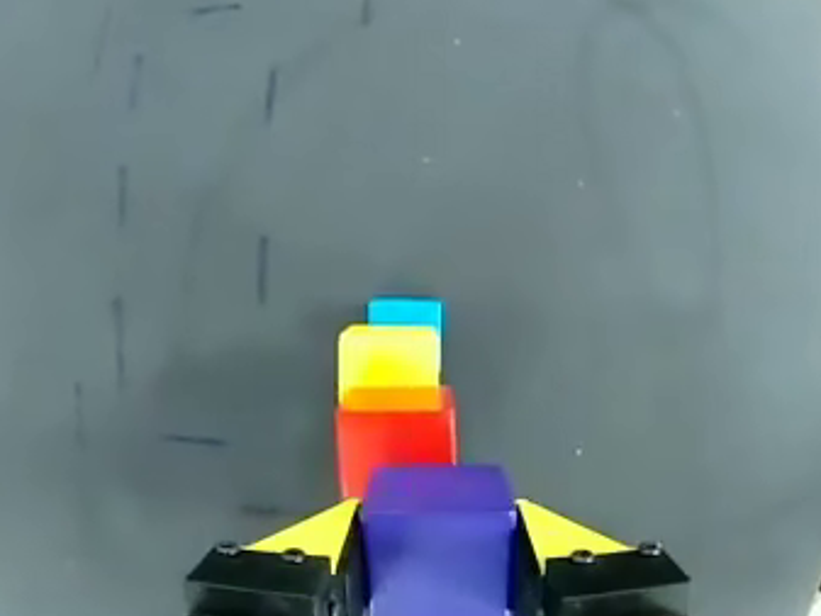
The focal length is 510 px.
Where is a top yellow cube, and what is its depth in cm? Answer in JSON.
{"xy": [376, 356], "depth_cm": 15.4}
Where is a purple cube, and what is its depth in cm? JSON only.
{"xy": [442, 519], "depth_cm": 9.6}
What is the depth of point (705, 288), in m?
0.250
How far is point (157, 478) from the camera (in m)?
0.239
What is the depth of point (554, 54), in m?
0.241
